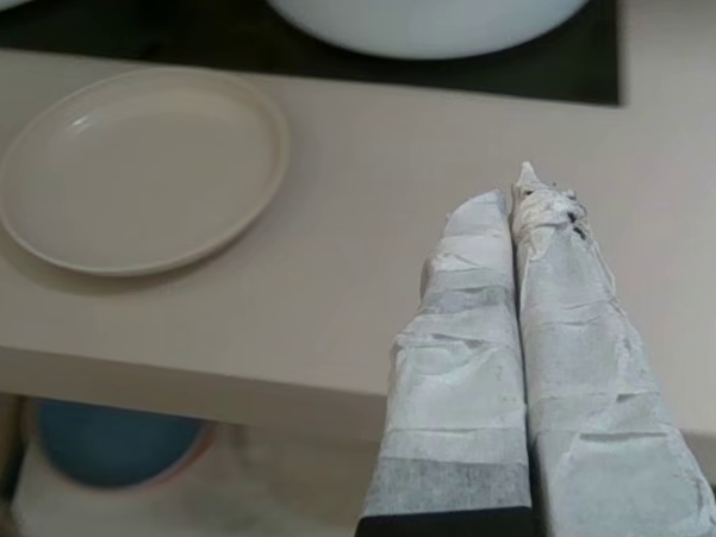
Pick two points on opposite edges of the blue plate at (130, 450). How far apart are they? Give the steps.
Real size ≈ 16.5 cm
Edge pixels: (37, 438), (182, 457)
Apparent size = √((182 − 37)² + (457 − 438)²) = 146 px
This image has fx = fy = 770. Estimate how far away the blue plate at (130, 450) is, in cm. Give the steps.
Depth = focal length × real size ÷ apparent size = 770 × 16.5 ÷ 146 = 87.0 cm
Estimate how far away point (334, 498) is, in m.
0.84
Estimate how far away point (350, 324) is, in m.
0.47
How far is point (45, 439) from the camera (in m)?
0.85
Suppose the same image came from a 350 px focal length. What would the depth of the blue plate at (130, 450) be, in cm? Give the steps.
Depth = focal length × real size ÷ apparent size = 350 × 16.5 ÷ 146 = 39.6 cm
